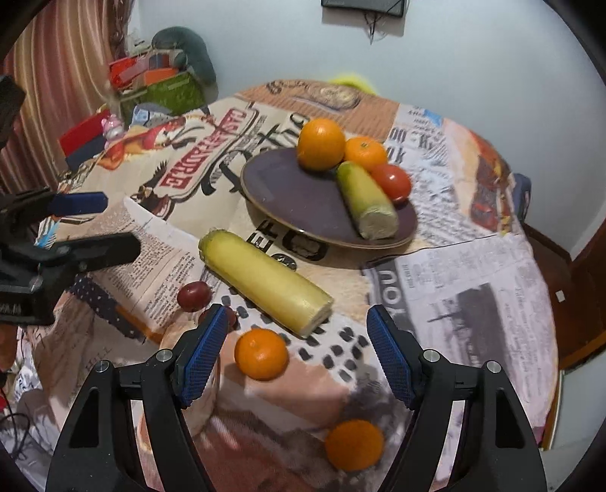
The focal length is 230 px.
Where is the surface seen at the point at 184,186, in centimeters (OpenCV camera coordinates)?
(-13.3, -7.7, 24.8)

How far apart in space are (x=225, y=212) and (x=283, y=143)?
18.5 cm

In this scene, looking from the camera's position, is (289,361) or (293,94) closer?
(289,361)

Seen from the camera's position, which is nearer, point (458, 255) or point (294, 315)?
point (294, 315)

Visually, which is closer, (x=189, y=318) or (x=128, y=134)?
(x=189, y=318)

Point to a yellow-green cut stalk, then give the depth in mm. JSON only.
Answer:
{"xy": [365, 200], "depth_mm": 190}

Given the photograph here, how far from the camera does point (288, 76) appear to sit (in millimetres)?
1060

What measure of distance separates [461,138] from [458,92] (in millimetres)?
852

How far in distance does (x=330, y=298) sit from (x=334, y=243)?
4.2cm

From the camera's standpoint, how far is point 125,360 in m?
0.131

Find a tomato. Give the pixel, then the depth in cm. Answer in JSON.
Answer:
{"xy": [392, 181], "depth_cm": 23.1}

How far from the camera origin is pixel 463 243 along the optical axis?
0.215 meters

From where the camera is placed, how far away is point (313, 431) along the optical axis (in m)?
0.123

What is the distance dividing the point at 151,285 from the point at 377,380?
0.643ft

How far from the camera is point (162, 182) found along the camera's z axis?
24.8 cm

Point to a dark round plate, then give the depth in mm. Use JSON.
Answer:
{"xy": [295, 196], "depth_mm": 241}

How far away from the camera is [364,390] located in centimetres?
13.9

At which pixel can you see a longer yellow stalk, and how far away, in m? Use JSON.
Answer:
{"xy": [265, 282], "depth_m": 0.157}

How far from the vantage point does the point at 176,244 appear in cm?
20.0

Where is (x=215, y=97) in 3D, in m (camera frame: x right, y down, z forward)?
(-0.561, -1.058, 1.296)

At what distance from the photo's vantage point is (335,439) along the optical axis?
10.7cm
